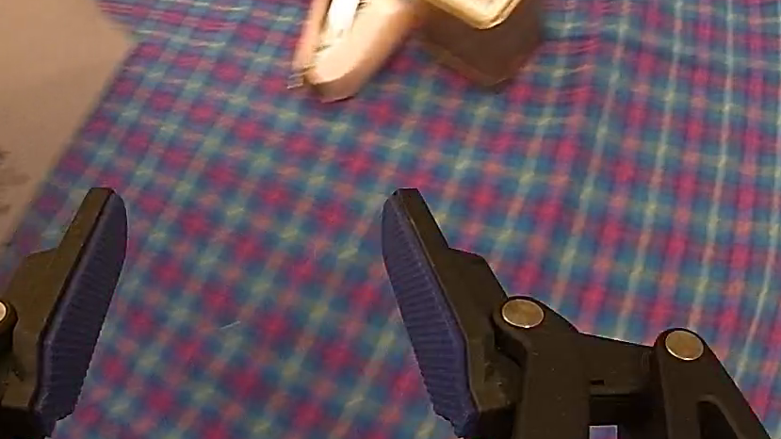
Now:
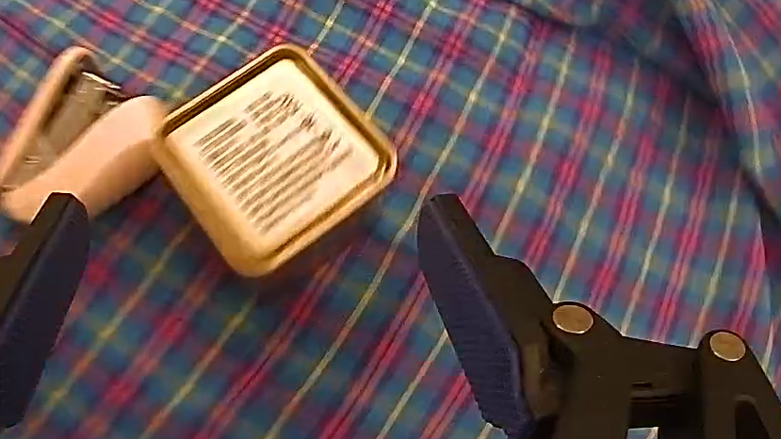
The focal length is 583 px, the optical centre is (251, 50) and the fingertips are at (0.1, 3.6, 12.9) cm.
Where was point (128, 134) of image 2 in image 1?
[384, 10]
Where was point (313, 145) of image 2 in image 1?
out of view
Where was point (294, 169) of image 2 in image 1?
out of view
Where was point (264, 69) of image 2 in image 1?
out of view
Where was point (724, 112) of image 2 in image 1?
out of view
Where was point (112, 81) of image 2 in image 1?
out of view
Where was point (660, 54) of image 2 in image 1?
out of view
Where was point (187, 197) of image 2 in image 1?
[440, 5]
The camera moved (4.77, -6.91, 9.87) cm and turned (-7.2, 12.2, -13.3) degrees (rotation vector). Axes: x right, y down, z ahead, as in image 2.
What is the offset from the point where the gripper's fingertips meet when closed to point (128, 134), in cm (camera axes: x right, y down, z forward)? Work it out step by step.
In image 1: (384, 10)
Lens distortion: small
Without the rotation = (384, 10) rotated by (7.2, -12.2, 13.3) degrees = (273, -45)
Disparity in y = -45 - 134 = -179 px
Pixels from centre = -45 - 50 = -95 px
Depth = (focal length · move down - pixels from centre · move ahead) / disparity = (583 · (-6.91) - (-95) · 9.87) / (-179) = (-4028.53 - (-937.65)) / (-179) = -3090.88 / (-179) = 17.3 cm
Right of the camera = (x - centre x) · depth / focal length = (128 - 251) · 17.3 / 583 = -3.6 cm
Down from the camera = (y - centre y) · depth / focal length = (134 - 50) · 17.3 / 583 = 2.5 cm
Offset = (right, down, depth) - fingertips = (-3.6, 2.5, 17.3) - (0.1, 3.6, 12.9) = (-3.7, -1.1, 4.4) cm
Between the fingers? no
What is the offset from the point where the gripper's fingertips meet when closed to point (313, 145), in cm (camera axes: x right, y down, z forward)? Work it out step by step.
In image 1: out of view, so can't triangulate
Estimated depth ≈ 13.7 cm
Right of the camera = (x - centre x) · depth / focal length = (313 - 251) · 13.7 / 583 = 1.5 cm
Down from the camera = (y - centre y) · depth / focal length = (145 - 50) · 13.7 / 583 = 2.2 cm
Offset = (right, down, depth) - fingertips = (1.5, 2.2, 13.7) - (0.1, 3.6, 12.9) = (1.4, -1.4, 0.8) cm
Between the fingers? maybe
